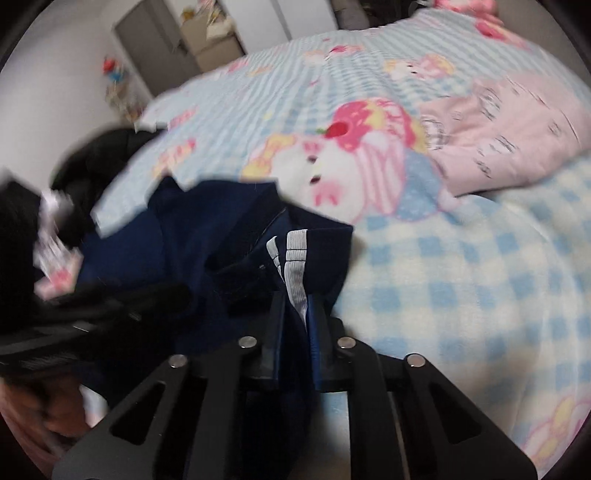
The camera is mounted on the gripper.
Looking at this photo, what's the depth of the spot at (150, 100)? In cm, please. About 220.7 cm.
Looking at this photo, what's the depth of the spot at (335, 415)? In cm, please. About 8.3 cm.
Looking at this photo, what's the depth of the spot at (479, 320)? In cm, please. About 8.0 cm.
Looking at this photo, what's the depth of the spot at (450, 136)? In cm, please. About 15.9 cm.
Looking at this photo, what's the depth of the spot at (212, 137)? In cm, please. About 35.1 cm.
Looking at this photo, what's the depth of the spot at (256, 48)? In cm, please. About 142.5 cm.
